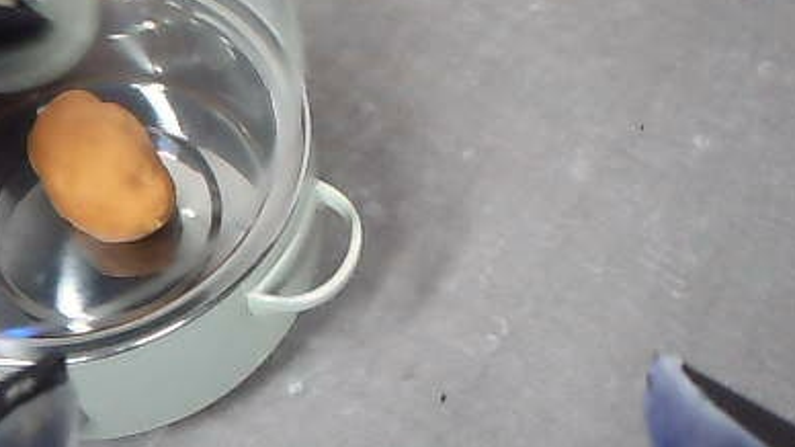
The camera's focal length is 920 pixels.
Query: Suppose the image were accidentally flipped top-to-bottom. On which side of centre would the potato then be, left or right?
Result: left
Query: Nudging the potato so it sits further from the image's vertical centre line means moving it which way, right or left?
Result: left
